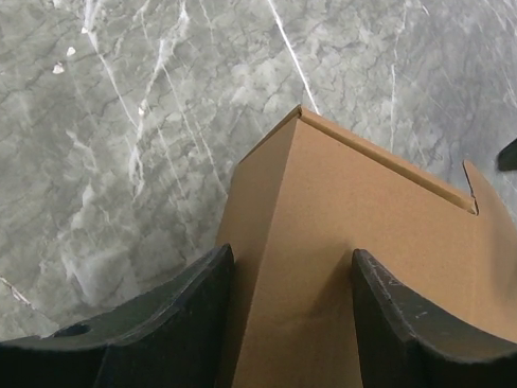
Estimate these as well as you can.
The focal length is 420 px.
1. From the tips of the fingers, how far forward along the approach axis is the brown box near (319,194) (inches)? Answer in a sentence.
Along the tool axis, the brown box near (319,194) sits beyond the tool tip by 0.7in.
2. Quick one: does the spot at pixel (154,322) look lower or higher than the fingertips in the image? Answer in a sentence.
The spot at pixel (154,322) is lower in the image.
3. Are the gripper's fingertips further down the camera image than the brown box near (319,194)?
Yes.
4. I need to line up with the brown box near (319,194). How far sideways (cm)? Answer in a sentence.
The TCP must translate sideways to align with the brown box near (319,194), by 1.0cm to the right.
